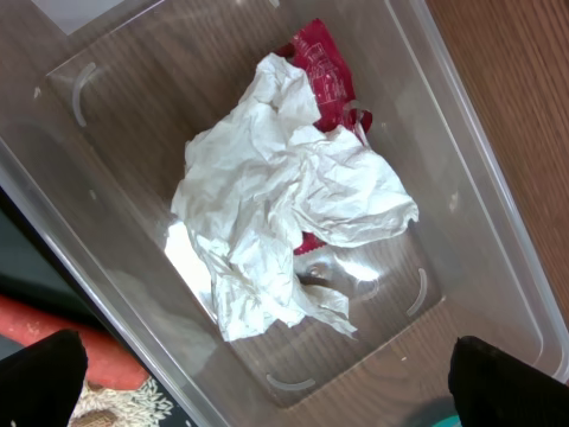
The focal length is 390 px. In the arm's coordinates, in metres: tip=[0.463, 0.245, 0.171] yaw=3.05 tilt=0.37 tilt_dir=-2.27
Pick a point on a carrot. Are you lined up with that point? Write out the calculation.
Carrot: pixel (21, 324)
Where the gripper would land: (219, 236)
Gap right in the picture ≈ -0.117 m
Gap up in the picture ≈ -0.054 m
Picture right, in the arm's axes = (cos(yaw), sin(yaw)) = (cos(3.05), sin(3.05)) = (-0.996, 0.091)
Picture up, in the arm's axes = (-sin(yaw), cos(yaw)) = (-0.091, -0.996)
Move = gap right × picture right + gap up × picture up = -0.117 × (-0.996, 0.091) + (-0.054) × (-0.091, -0.996) = (0.121, 0.043) m
Target = tip + move = (0.463, 0.245) + (0.121, 0.043) = (0.584, 0.288) m
Distance to move = √(0.121² + 0.043²) = 0.128 m
Lined up (within 0.02 m)? 0.128 ≥ 0.02, so no
